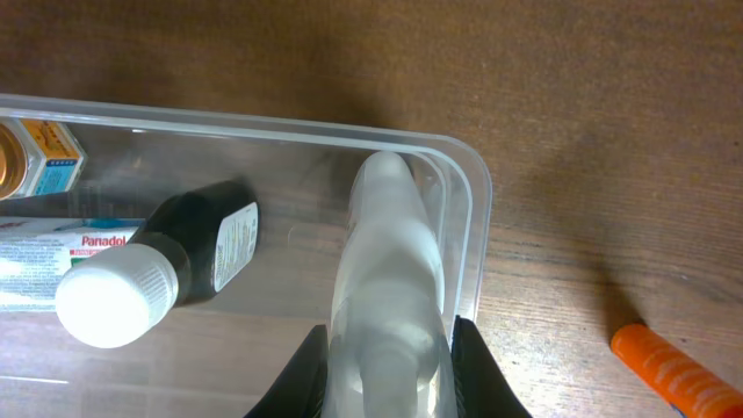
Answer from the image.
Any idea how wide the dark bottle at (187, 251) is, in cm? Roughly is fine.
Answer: Probably around 4 centimeters.
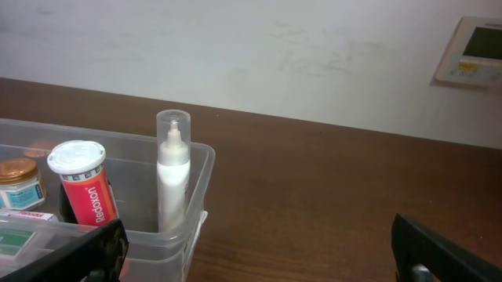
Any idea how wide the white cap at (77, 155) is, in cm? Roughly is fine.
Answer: Probably around 4 centimeters.
